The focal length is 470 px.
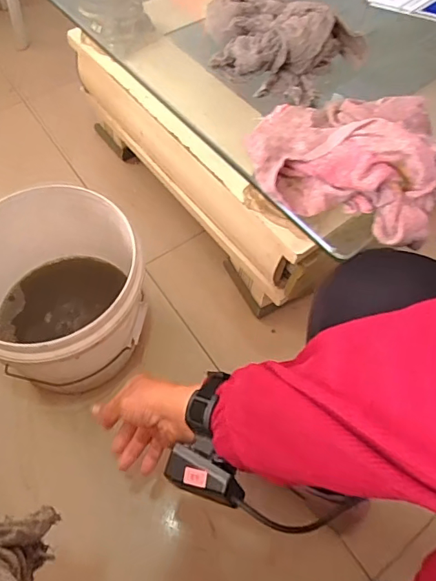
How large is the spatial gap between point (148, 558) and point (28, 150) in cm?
88.6

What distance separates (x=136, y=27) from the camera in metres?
0.767

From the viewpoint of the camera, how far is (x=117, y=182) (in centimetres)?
107.1

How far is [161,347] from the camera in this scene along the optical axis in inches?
34.08

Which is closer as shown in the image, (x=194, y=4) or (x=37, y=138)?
(x=194, y=4)

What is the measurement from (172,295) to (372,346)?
22.56 inches

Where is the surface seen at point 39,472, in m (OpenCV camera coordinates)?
(-0.276, 0.270, 0.758)

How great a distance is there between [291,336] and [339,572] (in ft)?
1.100

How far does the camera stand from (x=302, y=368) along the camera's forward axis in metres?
0.404

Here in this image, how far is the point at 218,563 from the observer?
734mm

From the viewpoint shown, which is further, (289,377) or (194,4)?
(194,4)

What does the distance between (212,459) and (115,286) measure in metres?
0.418

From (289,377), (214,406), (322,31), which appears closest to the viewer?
(289,377)

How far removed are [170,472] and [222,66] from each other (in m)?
0.436

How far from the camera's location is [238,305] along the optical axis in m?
0.897

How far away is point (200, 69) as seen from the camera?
2.685ft

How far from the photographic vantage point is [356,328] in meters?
0.382

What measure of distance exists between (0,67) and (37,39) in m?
0.137

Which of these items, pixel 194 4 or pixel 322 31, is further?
pixel 194 4

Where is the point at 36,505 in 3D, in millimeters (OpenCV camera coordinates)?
(-269, 306, 734)

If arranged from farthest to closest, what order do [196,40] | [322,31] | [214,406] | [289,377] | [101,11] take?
[196,40]
[101,11]
[322,31]
[214,406]
[289,377]

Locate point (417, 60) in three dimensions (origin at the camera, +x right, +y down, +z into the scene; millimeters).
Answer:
(411, -476, 928)

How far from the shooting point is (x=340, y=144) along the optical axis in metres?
0.442
